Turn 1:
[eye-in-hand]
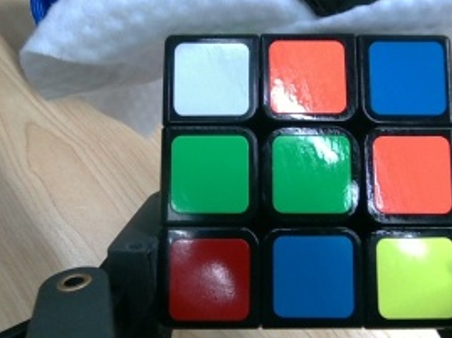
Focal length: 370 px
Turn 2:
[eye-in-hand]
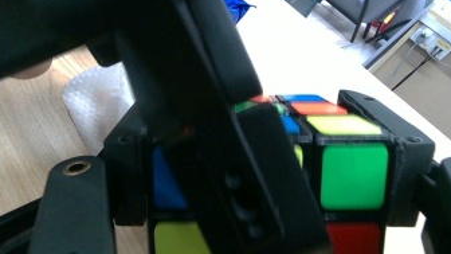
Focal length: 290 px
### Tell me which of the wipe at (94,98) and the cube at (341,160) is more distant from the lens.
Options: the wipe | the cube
the wipe

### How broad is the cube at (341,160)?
1.6 centimeters

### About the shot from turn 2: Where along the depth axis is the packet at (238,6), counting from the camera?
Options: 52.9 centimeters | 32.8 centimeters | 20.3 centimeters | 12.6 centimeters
32.8 centimeters

